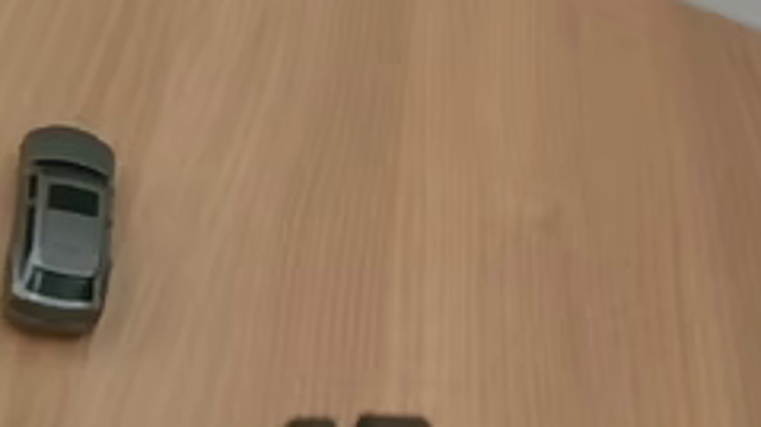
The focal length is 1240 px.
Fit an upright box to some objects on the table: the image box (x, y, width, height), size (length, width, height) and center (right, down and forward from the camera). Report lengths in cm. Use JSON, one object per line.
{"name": "gray toy car", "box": [3, 127, 115, 208], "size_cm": [6.3, 2.5, 2.3], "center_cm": [-8.9, 0.4, 35.3]}

